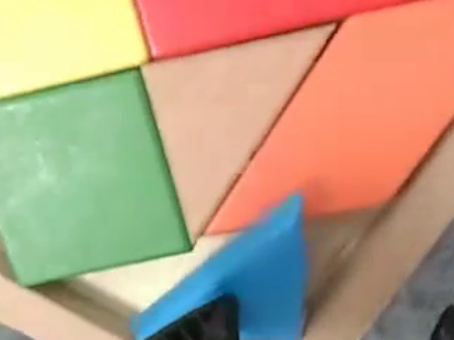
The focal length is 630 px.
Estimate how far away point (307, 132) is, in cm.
11.6
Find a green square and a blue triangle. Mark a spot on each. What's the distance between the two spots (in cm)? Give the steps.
Green square: pixel (69, 163), depth ≈ 12.0 cm
Blue triangle: pixel (259, 267), depth ≈ 12.4 cm
Gap across the image ≈ 4.1 cm
Depth gap = 12.4 - 12.0 = 0.4 cm
Distance = sqrt(gap across the image^2 + depth gap^2) = sqrt(4.1^2 + 0.4^2) = 4.1 cm
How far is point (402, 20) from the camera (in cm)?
10.9
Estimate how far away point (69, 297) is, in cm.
13.2
